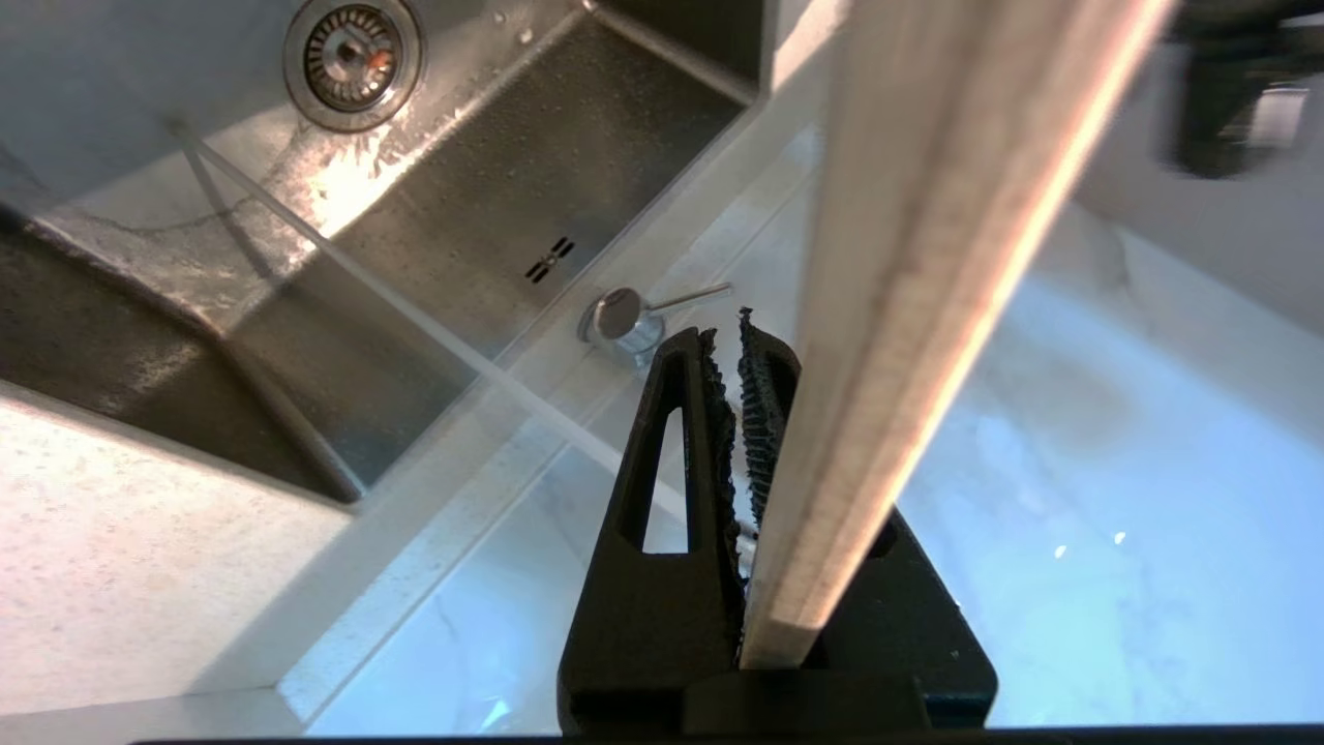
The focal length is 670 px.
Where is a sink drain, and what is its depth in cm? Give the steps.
Position in the image: (352, 39)
Edge pixels: (284, 65), (420, 65)
Size in pixels = 420 - 284 = 136 px
Actual size ≈ 10.8 cm
Distance = focal length * actual size / size in pixels = 670 * 10.8 / 136 = 53.2 cm
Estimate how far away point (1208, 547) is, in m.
0.550
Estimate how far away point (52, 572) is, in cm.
31.0
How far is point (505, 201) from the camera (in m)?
0.593
